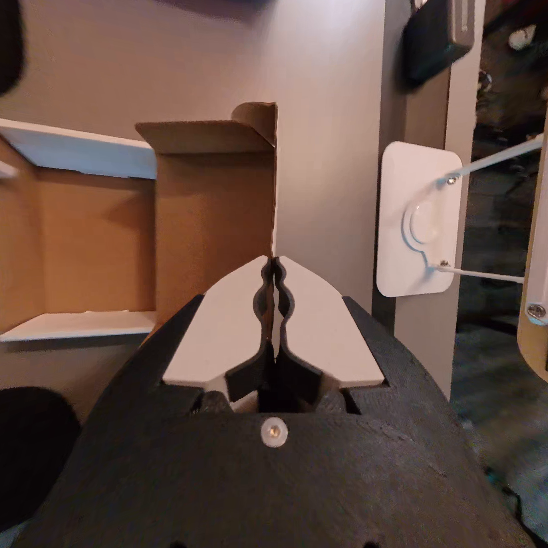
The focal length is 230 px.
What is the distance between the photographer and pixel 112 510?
4.0 cm

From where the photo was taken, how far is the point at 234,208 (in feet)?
0.575

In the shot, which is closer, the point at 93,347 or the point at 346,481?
the point at 346,481

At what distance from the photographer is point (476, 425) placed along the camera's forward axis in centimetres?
173.6

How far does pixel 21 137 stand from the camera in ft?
0.536

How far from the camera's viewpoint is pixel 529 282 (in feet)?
0.707

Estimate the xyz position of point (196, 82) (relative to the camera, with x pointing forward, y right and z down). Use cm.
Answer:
(24.1, -8.2, -20.1)

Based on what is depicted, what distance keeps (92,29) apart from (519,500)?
11.188ft

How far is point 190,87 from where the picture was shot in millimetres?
240

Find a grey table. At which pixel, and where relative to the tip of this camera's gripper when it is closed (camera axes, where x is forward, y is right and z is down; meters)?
(326, 118), offset (0.149, 0.067, -0.190)

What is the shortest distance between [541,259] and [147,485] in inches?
12.61

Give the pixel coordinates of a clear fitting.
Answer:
[418,219]

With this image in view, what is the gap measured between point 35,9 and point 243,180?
238 mm

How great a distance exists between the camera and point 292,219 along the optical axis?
0.294 m

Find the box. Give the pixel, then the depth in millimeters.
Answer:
(89, 243), 217 millimeters

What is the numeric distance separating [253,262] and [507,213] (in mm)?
2186

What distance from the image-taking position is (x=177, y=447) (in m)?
0.047

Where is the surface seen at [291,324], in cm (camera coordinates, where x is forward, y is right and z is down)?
(8.2, 0.6, 1.8)

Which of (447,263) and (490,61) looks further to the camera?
(490,61)

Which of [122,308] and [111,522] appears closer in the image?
[111,522]
